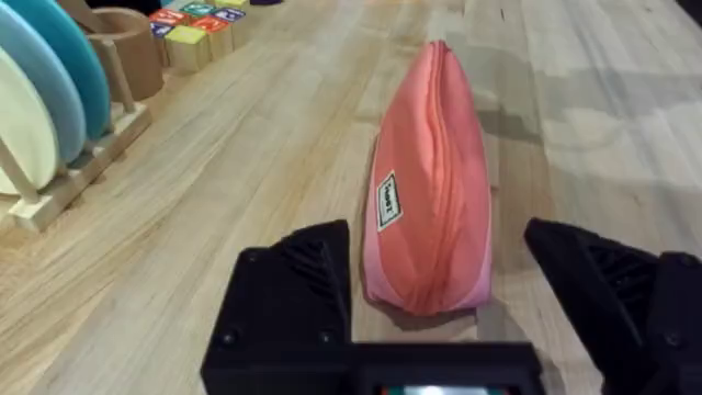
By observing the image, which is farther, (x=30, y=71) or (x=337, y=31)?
(x=337, y=31)

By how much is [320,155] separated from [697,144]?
39.9cm

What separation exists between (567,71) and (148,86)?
0.48 meters

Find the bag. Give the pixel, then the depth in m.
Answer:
(433, 187), 0.200 m

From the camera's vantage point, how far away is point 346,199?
301 millimetres

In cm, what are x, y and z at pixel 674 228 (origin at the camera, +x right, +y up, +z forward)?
(26.5, -2.2, 32.4)

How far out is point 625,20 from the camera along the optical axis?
660mm

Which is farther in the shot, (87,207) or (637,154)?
(637,154)

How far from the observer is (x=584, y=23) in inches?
24.56

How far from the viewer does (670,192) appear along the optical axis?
14.05 inches

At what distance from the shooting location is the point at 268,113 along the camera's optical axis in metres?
0.36

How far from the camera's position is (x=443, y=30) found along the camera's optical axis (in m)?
0.54

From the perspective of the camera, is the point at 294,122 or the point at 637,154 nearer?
the point at 294,122

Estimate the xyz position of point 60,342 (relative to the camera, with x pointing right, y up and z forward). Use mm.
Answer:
(-148, -73, 206)

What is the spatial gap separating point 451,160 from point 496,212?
129 millimetres

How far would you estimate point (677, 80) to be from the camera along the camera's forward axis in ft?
1.71

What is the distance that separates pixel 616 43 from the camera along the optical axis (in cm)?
58.6
